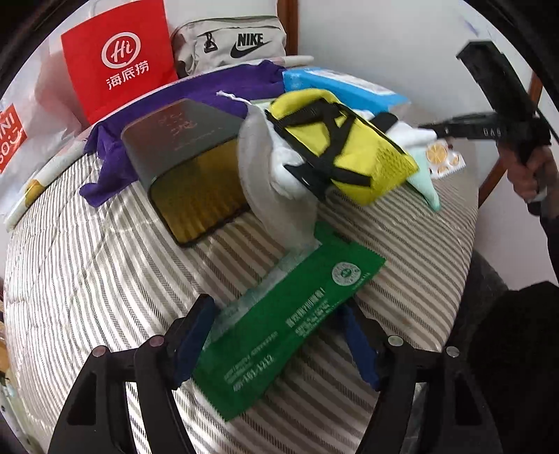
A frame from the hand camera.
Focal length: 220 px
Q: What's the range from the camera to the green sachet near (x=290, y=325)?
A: 0.108 meters
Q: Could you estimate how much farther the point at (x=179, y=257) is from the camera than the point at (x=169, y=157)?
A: 0.039 meters
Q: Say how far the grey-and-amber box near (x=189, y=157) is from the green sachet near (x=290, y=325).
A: 0.102 meters
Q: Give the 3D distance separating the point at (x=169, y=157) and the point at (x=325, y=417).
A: 0.163 meters
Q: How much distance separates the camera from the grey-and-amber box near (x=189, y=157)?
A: 0.097 meters
